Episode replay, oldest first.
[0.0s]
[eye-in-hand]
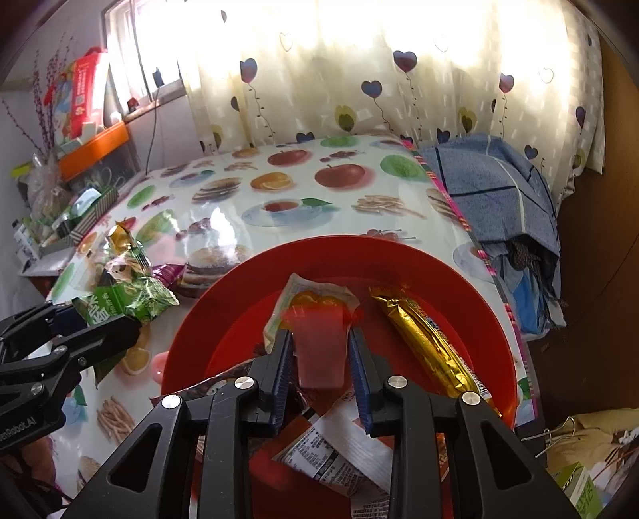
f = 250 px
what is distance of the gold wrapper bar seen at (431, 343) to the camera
14.4 centimetres
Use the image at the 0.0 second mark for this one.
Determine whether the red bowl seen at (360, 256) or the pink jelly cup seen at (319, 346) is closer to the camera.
The pink jelly cup
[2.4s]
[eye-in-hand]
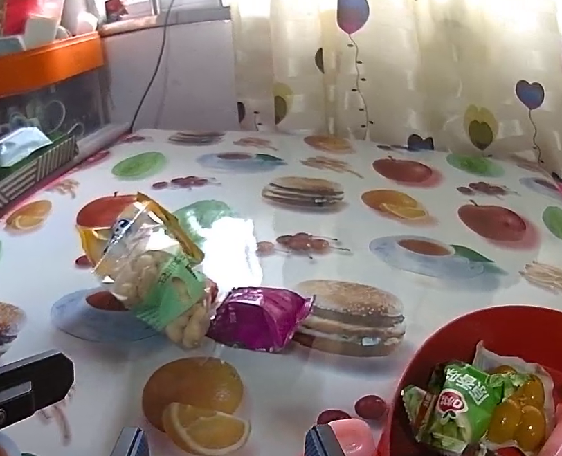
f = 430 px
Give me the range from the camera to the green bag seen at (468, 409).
16.9 centimetres
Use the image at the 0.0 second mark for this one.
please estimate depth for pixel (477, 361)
14.4 centimetres
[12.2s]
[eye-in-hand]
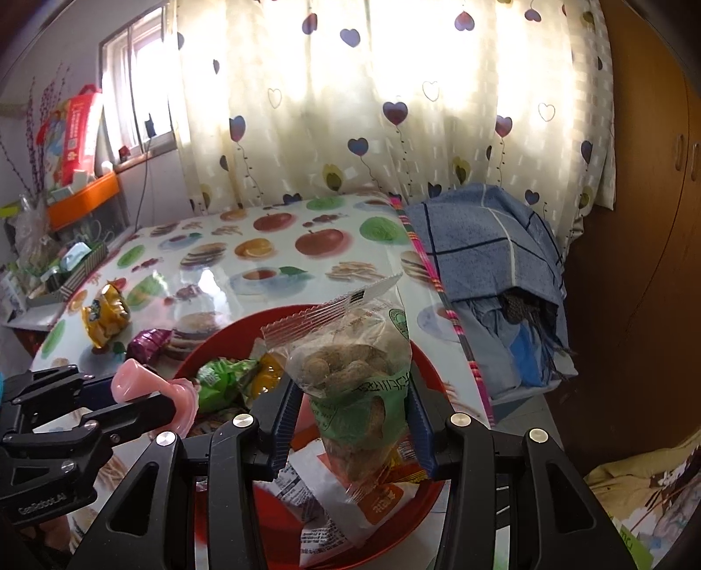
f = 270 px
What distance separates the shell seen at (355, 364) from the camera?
9.7 centimetres
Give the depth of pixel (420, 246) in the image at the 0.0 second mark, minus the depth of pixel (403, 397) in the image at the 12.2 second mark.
14.8 centimetres
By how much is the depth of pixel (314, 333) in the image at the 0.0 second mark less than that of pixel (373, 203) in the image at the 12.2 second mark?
43.2 centimetres
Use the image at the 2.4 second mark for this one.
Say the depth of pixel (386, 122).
66.3 centimetres
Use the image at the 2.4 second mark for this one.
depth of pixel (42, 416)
22.5 centimetres
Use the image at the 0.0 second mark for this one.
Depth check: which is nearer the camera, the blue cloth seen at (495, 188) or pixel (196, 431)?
Pixel (196, 431)
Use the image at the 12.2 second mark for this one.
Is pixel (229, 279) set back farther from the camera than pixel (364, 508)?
Yes
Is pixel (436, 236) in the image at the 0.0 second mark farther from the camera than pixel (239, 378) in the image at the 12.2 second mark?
Yes
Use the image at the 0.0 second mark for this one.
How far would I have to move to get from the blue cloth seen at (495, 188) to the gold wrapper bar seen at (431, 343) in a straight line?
43.9 centimetres
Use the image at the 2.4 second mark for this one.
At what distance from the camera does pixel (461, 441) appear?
15.6 centimetres
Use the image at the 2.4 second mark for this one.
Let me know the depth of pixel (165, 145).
66.0 centimetres
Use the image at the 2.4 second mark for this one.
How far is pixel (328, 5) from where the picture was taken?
59.7 centimetres
